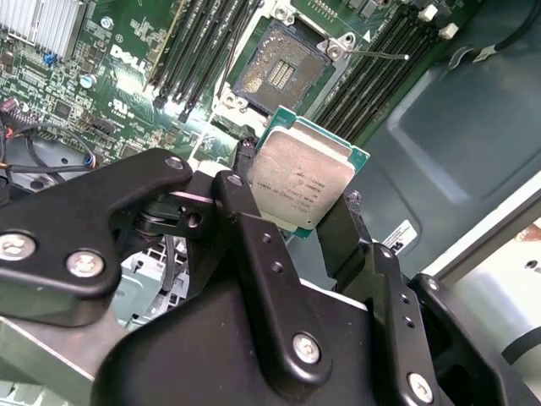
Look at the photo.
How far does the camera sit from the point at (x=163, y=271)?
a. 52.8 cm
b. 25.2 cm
b
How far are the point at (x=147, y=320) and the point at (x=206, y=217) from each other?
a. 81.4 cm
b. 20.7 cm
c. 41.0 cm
b
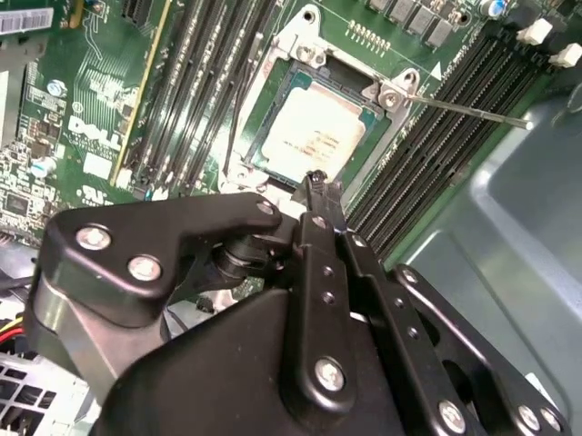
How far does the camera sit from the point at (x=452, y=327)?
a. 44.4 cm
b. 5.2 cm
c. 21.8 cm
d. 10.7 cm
d
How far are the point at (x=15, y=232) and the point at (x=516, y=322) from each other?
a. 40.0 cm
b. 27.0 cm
b
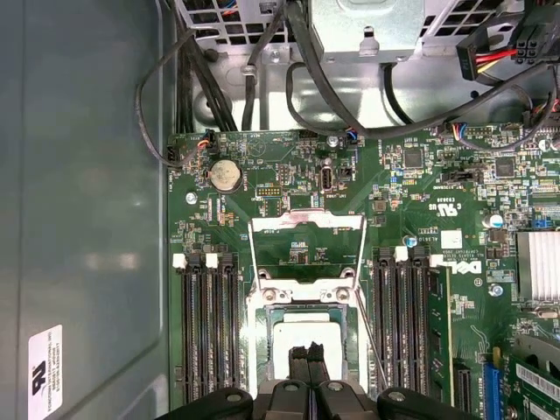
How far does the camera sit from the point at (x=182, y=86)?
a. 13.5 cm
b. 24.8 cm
b
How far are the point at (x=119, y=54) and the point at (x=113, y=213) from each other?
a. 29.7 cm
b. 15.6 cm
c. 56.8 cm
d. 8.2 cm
d
